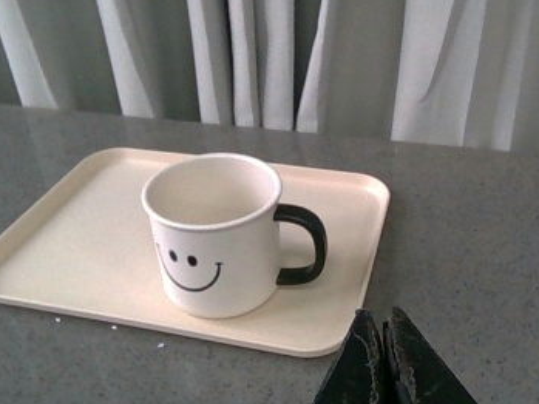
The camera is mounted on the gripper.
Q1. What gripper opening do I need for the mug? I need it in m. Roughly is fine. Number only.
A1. 0.10

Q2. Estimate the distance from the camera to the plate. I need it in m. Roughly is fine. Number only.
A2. 0.51

